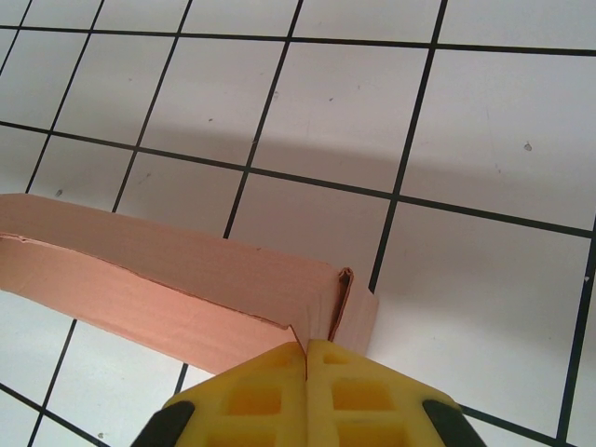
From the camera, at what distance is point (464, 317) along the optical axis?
7.49 inches

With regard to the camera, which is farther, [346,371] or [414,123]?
[414,123]

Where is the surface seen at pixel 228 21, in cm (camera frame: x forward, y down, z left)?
(28.3, -15.9, 5.4)

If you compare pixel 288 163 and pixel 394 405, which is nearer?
pixel 394 405

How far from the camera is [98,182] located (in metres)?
0.289

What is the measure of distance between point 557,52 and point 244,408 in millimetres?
244

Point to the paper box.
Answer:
(186, 284)

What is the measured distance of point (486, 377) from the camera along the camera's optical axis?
7.14 inches

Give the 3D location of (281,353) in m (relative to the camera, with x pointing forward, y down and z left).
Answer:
(0.083, 0.028, 0.004)

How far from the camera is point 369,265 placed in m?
0.211

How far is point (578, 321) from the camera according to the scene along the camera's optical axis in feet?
0.573

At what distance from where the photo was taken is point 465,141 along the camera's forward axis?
209 millimetres

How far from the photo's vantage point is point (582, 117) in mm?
193

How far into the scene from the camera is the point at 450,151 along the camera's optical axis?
21.1cm

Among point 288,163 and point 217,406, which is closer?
point 217,406

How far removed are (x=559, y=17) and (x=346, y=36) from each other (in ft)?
0.403

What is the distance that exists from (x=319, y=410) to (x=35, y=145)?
36.5 centimetres

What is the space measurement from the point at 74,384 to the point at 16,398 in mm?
55
